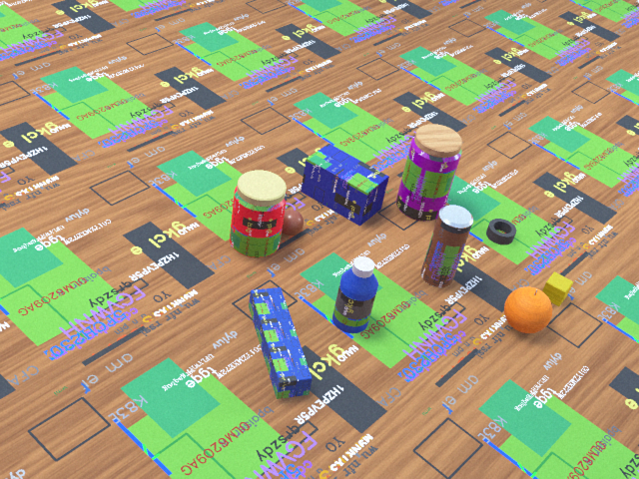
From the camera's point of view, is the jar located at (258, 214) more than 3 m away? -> no
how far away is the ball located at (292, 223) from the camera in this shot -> 1.39 m
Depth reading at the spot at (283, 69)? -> 1.82 m
